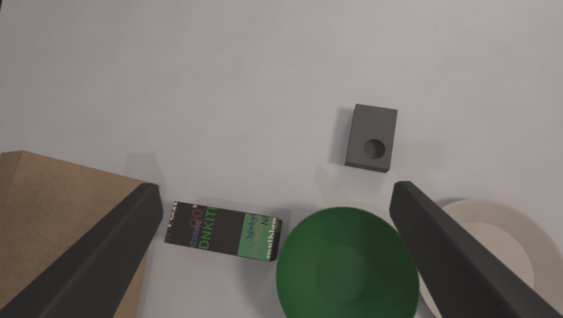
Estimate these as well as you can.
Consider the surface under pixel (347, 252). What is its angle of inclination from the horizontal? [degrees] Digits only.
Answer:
0
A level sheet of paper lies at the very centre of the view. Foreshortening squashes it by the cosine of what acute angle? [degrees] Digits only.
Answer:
18
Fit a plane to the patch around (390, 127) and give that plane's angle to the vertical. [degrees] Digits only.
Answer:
90
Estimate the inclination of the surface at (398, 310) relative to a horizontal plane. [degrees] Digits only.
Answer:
55
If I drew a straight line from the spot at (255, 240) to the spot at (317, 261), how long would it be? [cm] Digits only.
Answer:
7.9
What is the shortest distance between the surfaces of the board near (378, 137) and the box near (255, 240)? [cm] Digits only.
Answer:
9.9
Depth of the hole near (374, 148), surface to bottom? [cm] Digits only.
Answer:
1.0
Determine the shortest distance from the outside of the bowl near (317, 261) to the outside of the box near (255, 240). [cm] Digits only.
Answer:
0.7
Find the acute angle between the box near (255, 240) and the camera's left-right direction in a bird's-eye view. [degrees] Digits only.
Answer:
9
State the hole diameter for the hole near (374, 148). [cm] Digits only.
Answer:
2.5
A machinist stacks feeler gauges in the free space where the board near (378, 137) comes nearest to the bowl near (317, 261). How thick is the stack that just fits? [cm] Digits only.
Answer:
5.9
